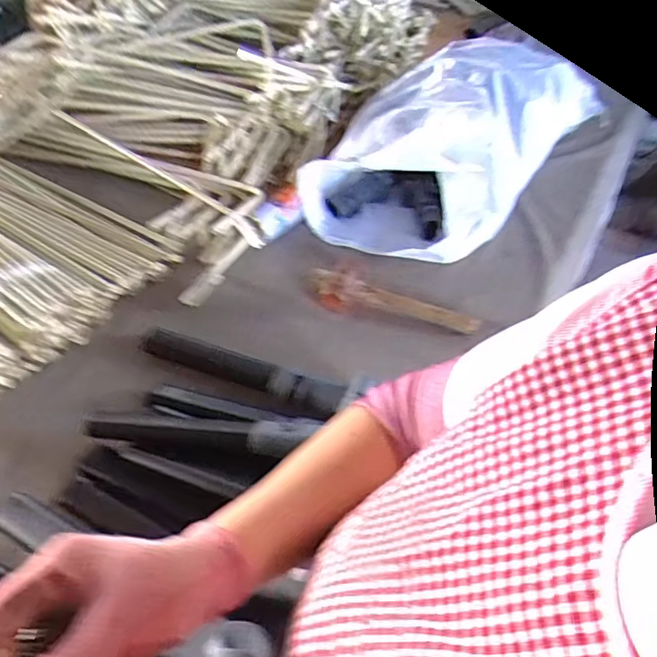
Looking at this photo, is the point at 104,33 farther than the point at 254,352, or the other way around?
the point at 104,33

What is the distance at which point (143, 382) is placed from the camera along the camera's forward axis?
911 mm

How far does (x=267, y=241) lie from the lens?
1.08m

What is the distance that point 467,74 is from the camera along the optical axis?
1.14 metres

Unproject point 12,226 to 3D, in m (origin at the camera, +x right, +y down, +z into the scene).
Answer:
(-0.572, -0.184, 1.024)

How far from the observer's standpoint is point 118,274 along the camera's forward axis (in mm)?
979

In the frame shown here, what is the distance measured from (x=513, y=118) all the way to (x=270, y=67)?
52.3 centimetres

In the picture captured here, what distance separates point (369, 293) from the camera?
0.98 meters

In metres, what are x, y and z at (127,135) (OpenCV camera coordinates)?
(-0.461, -0.442, 1.296)

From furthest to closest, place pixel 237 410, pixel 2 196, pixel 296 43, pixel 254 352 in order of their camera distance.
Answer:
pixel 296 43, pixel 2 196, pixel 254 352, pixel 237 410

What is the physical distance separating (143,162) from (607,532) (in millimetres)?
1218

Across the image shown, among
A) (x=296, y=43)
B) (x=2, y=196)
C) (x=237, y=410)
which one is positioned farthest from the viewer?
(x=296, y=43)

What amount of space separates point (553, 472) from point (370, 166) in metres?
0.85

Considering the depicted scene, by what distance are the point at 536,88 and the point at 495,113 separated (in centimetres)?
20.2

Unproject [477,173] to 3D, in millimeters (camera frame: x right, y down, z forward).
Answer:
(273, -285, 1040)

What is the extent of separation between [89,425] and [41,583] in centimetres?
49.4

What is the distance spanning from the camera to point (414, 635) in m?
0.23

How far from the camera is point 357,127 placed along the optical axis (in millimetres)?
1149

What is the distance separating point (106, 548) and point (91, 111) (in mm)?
1266

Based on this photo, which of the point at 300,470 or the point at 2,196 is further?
the point at 2,196

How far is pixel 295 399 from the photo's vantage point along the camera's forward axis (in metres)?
0.82

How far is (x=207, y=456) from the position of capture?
0.72 m

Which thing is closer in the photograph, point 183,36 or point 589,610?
point 589,610
